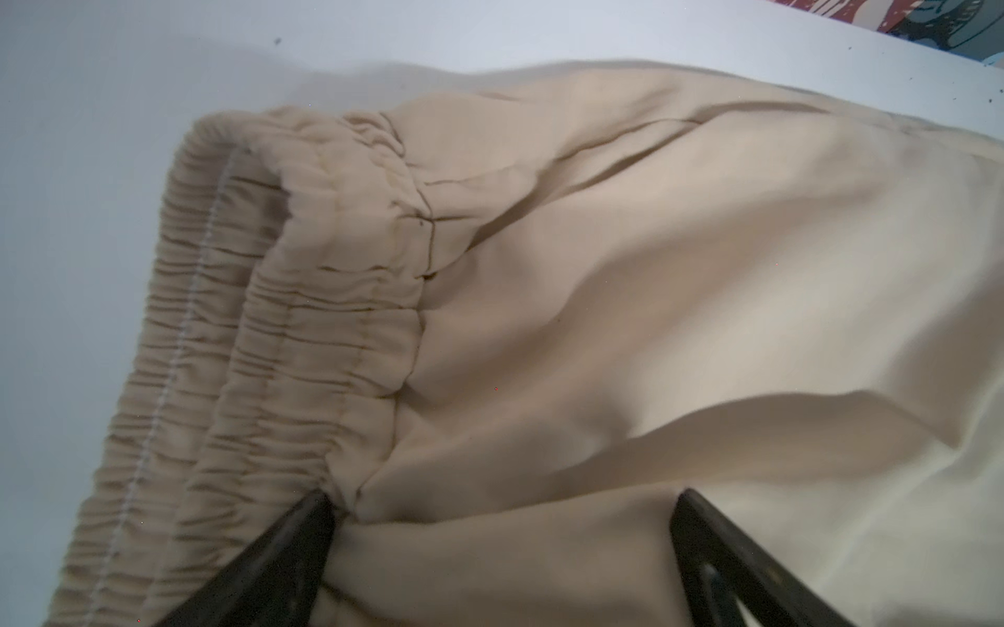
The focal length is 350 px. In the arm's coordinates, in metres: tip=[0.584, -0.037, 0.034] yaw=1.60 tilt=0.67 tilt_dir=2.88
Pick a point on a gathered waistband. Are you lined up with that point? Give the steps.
Gathered waistband: at (272, 353)
Going straight down, the gripper lands at: (494, 505)
Gap right in the image ≈ -0.057 m
Gap up in the image ≈ 0.038 m
Image right, in the arm's axes = (cos(yaw), sin(yaw)) = (cos(1.60), sin(1.60)) = (-0.029, 1.000)
Image up, in the arm's axes = (-sin(yaw), cos(yaw)) = (-1.000, -0.029)
Move = gap right · image right + gap up · image up = -0.057 · (-0.029, 1.000) + 0.038 · (-1.000, -0.029) = (-0.036, -0.058) m
Target = tip + move = (0.584, -0.037) + (-0.036, -0.058) = (0.548, -0.095) m
Length of the move = √((-0.036)² + (-0.058)²) = 0.068 m
Lined up (within 0.02 m)? 0.068 ≥ 0.02, so no
